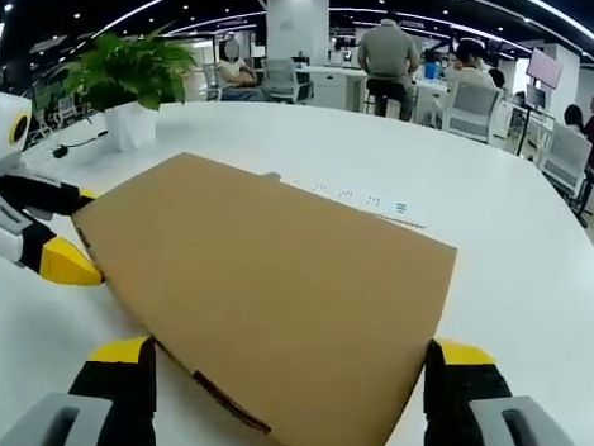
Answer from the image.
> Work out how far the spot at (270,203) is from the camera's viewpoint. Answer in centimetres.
18.7 centimetres
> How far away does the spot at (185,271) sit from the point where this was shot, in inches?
5.4 inches
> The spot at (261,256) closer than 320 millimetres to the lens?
yes
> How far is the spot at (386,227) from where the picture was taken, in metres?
0.163 metres
